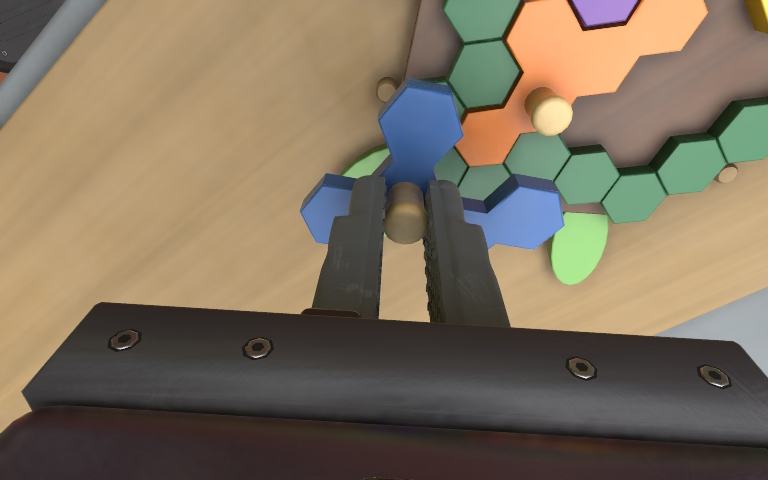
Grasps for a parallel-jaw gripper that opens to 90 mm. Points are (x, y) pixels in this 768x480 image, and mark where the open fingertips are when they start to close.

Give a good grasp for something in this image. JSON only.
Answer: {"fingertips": [[503, 133], [581, 70]]}

